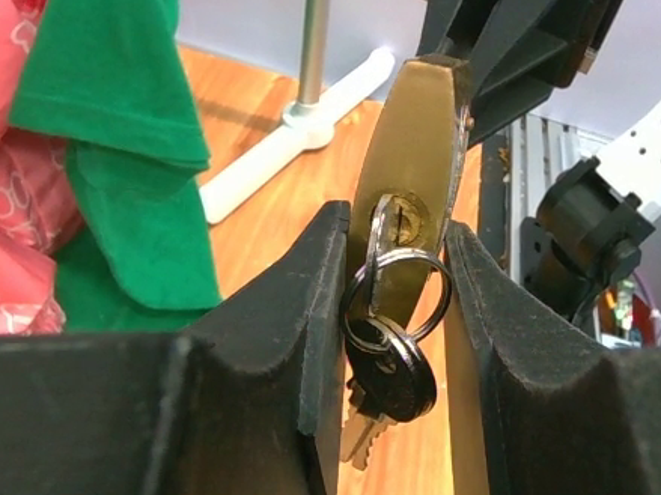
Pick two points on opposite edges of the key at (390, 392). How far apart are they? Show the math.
Physical span ~ 1.7 cm
Endpoints: (351, 391), (435, 395)
Span in the image = sqrt((435 - 351)**2 + (395 - 391)**2) = 84 px
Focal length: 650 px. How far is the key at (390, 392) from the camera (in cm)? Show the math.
Distance from the camera = focal length * physical span / span in the image = 650 * 1.7 / 84 = 13.2 cm
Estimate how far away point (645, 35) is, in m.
0.784
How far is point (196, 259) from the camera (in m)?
0.531
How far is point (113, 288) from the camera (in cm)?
50.5
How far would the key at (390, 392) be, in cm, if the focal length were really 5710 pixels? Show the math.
Distance from the camera = focal length * physical span / span in the image = 5710 * 1.7 / 84 = 115.6 cm
